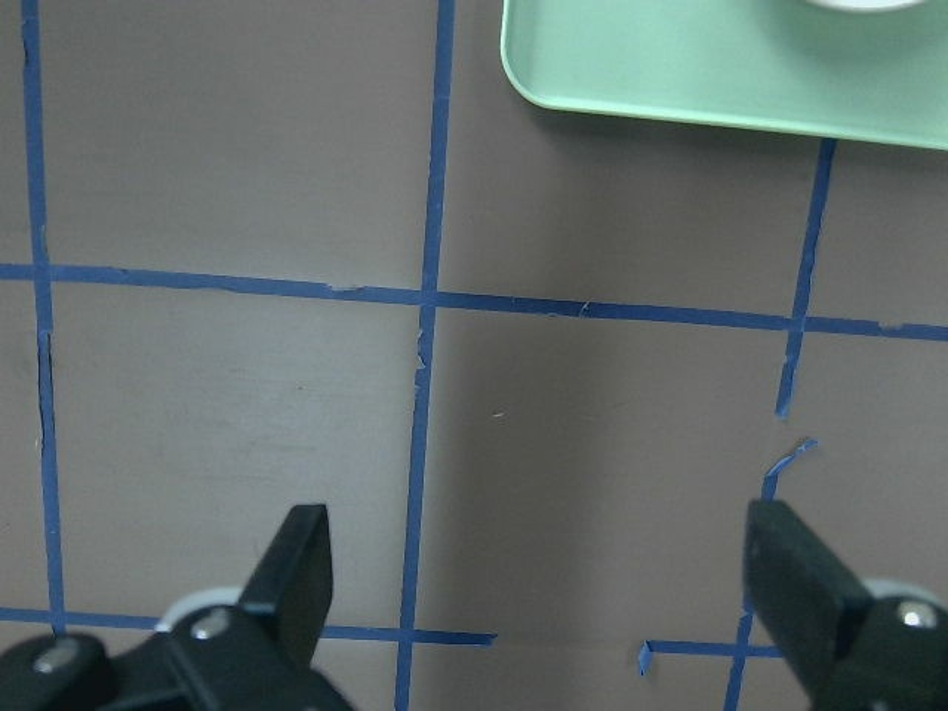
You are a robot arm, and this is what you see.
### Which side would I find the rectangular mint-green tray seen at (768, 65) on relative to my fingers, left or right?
Right

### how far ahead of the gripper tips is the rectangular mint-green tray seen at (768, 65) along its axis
11.5 inches

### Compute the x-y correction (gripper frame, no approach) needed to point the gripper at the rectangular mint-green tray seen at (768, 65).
5.9 inches right; 6.0 inches up

